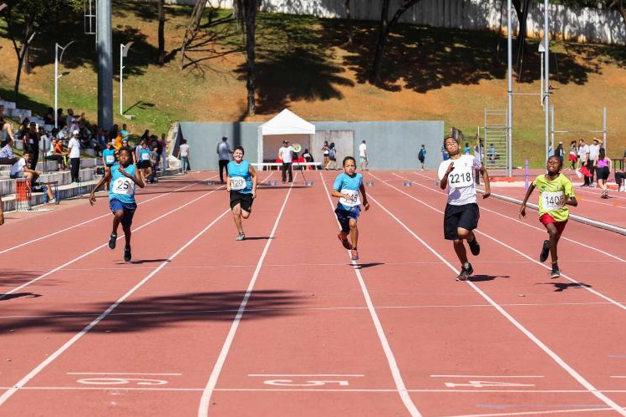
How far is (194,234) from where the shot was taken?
22750mm

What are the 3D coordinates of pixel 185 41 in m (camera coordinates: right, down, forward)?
(-8.72, -11.39, 72.71)

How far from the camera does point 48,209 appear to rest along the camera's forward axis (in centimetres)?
3055

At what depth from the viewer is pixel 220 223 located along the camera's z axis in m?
25.5

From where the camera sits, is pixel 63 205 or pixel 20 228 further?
pixel 63 205

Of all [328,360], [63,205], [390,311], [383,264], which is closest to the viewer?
[328,360]

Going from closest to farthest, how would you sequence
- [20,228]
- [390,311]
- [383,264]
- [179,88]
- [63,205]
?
[390,311], [383,264], [20,228], [63,205], [179,88]

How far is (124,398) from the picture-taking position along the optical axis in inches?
311

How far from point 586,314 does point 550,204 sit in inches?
108

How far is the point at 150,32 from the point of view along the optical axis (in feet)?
252

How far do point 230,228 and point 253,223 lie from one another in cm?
154

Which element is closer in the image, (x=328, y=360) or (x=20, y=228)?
(x=328, y=360)

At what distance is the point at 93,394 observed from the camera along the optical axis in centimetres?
802

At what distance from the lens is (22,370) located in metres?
8.97

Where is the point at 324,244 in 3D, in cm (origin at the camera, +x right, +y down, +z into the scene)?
(22, 69, 2041)

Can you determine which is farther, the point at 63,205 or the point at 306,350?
the point at 63,205

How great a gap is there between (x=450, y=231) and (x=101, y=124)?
1390 inches

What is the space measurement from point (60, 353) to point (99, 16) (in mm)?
39789

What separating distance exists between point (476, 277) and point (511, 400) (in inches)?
295

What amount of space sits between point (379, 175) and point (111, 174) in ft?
131

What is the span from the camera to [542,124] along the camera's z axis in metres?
70.5

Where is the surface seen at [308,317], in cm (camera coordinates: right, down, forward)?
(-5, 120, 1171)

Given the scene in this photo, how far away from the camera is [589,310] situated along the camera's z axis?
1216cm
